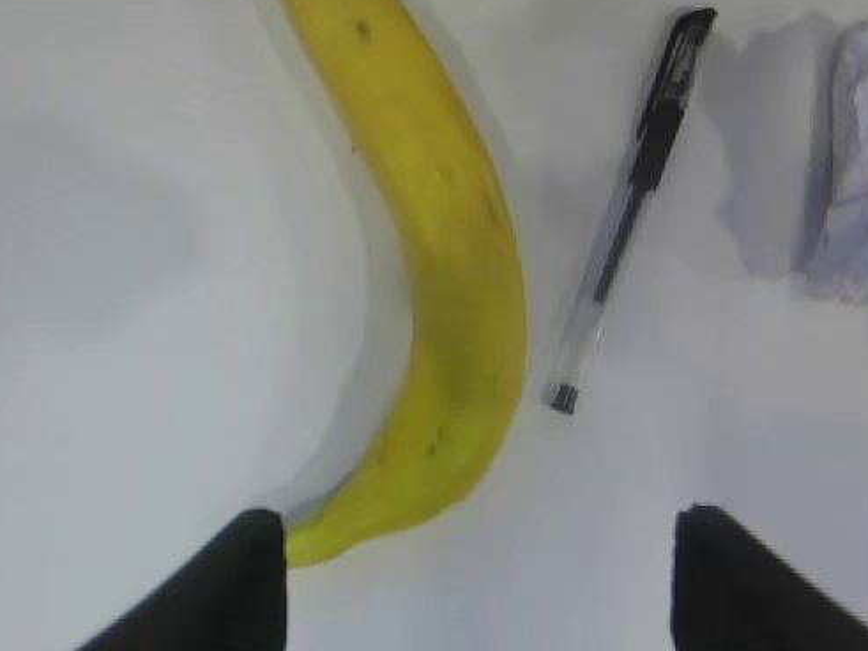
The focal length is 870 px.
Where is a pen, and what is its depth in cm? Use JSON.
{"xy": [663, 114], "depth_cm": 30.4}
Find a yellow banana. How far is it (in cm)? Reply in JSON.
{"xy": [416, 135], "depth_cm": 25.5}
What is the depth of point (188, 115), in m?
0.278
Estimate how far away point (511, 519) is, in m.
0.292
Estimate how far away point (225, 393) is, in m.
0.275
